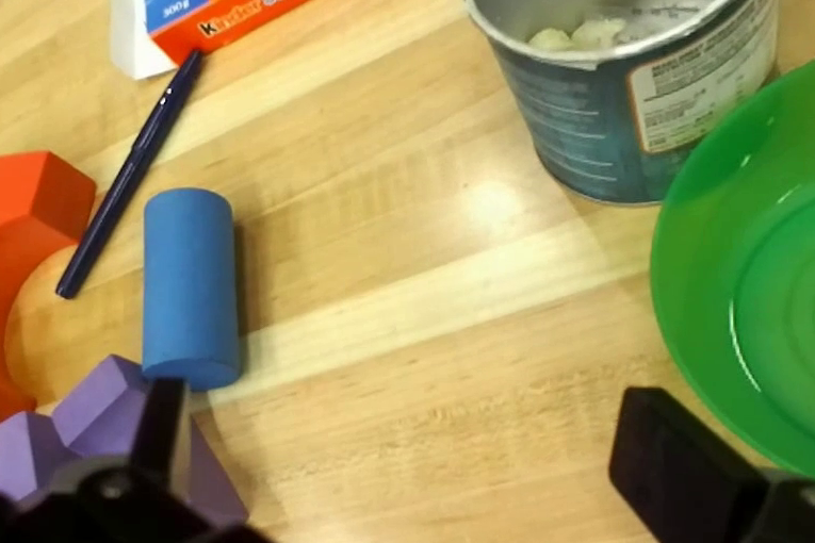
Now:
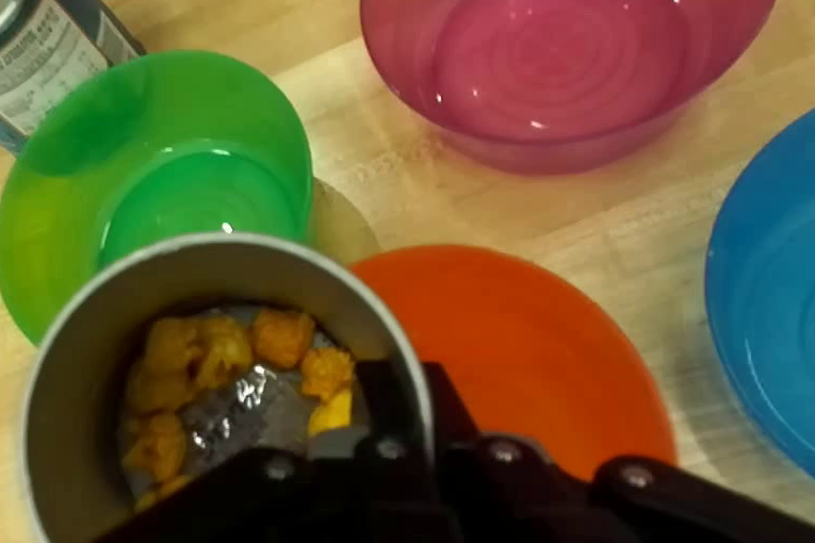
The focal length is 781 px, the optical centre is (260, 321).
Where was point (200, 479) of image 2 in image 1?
on the gripper
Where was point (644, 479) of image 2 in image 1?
on the gripper
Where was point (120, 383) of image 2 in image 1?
out of view
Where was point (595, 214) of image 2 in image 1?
out of view
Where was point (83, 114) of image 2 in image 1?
[754, 121]
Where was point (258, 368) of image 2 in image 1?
out of view
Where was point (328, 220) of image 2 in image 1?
out of view
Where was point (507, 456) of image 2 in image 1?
on the gripper
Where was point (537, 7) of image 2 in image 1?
out of view
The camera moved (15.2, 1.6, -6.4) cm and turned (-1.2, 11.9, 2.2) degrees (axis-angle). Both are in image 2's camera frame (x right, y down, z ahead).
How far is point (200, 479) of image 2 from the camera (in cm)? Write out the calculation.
In image 1: it moves with the camera, so can't triangulate
Estimated depth ≈ 11.5 cm
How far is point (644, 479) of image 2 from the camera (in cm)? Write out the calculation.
In image 1: it moves with the camera, so can't triangulate
Estimated depth ≈ 11.7 cm
